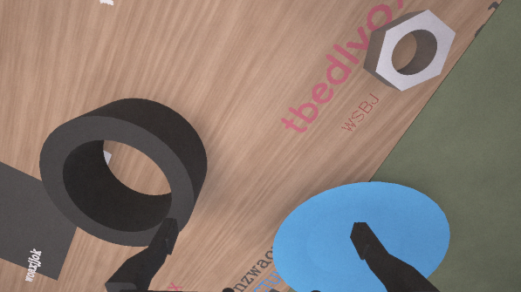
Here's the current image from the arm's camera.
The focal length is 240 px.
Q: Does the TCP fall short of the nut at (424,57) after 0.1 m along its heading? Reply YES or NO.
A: NO
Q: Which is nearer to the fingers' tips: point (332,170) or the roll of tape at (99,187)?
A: Point (332,170)
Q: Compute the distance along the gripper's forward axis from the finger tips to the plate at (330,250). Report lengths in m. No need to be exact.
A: Approx. 0.06 m
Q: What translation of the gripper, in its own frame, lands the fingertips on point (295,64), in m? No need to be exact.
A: Right by 0.02 m; up by 0.08 m; forward by 0.07 m
